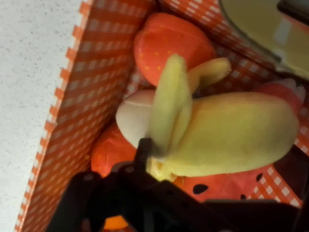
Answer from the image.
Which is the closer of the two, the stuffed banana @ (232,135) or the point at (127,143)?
stuffed banana @ (232,135)

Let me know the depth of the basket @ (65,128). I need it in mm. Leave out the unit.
142

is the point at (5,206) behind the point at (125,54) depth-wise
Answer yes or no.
Yes

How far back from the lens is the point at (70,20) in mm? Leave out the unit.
203

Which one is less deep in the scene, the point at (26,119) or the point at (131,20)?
point at (131,20)

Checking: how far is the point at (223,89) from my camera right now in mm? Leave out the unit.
197

